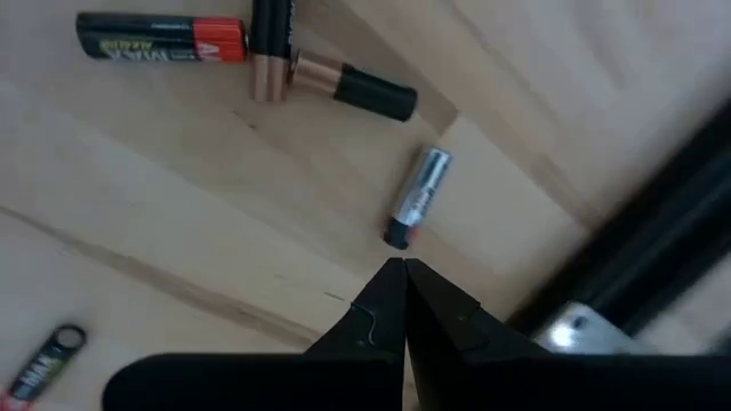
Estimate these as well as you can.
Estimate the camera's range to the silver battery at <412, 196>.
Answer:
16.6 centimetres
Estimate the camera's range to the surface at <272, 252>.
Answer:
17.0 centimetres
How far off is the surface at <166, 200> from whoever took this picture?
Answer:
15.1 centimetres
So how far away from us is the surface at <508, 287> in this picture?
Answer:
20.8 centimetres
